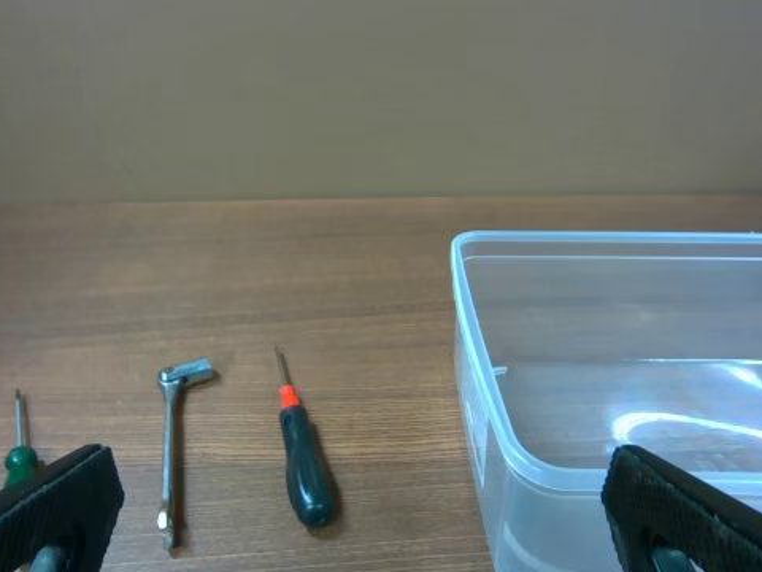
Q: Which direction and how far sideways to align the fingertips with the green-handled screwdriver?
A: 19.2 cm to the left
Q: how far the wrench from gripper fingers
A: approx. 28.3 cm
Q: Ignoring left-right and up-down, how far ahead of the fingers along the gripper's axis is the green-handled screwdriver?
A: approx. 14.1 cm
